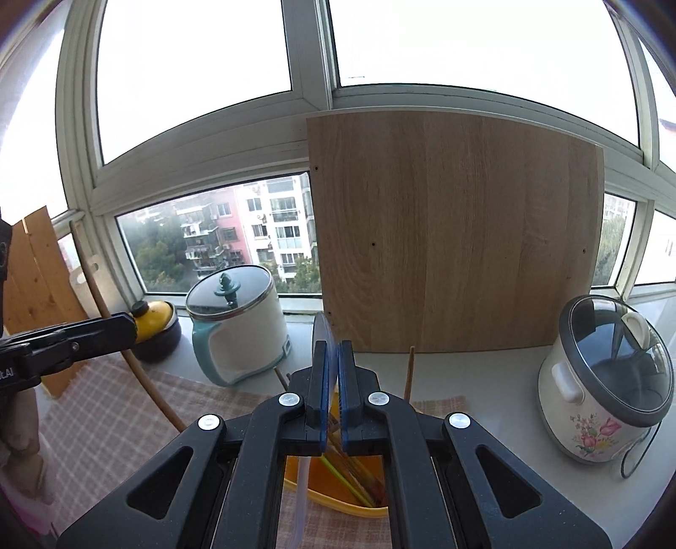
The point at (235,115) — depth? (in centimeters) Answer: 36.3 centimeters
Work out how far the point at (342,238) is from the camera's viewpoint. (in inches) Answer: 15.8 inches
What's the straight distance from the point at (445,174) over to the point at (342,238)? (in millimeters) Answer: 188 millimeters
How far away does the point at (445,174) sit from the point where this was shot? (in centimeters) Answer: 33.1 centimeters
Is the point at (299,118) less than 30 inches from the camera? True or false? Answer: true
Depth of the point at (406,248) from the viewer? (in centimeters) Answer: 38.6 centimeters
